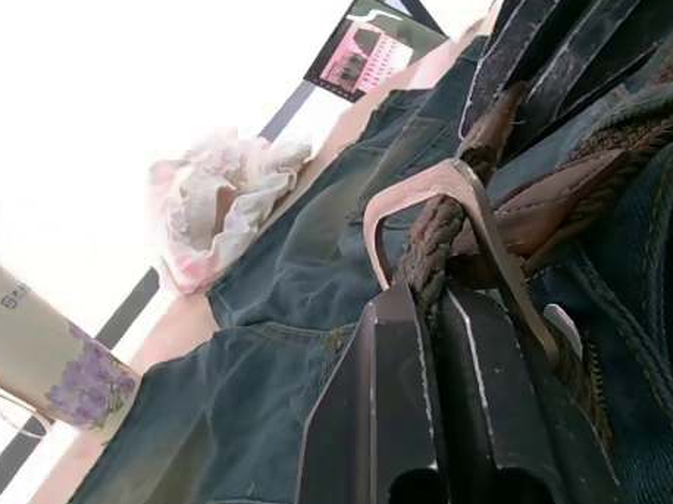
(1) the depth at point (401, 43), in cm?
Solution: Roughly 102.6 centimeters.
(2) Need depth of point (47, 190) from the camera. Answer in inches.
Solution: The camera is 32.0 inches from point (47, 190).
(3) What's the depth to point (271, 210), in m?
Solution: 0.627 meters from the camera.
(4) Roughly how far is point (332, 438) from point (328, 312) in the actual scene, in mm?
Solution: Around 276 millimeters, point to point.
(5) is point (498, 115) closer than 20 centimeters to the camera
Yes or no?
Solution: yes
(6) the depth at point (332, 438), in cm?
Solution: Point (332, 438) sits about 6.3 centimeters away.
